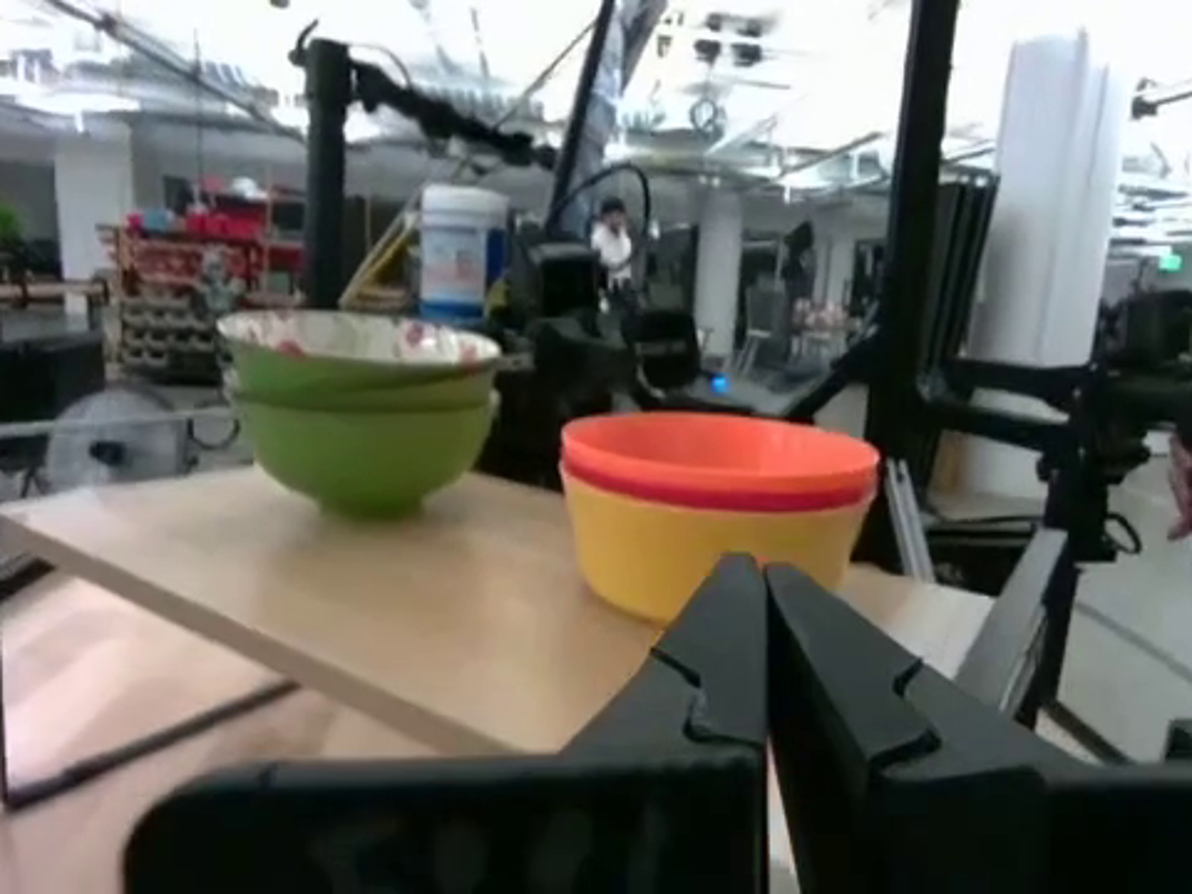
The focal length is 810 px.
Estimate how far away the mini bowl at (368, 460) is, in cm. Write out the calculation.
Real span ≈ 9.3 cm
Opposite edges: (256, 458), (474, 461)
Span in pixels = √((474 − 256)² + (461 − 458)²) = 218 px
Distance = focal length × real span / span in pixels = 810 × 9.3 / 218 = 34.6 cm
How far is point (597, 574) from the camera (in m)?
0.28
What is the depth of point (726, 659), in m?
0.07
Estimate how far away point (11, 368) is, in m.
3.10
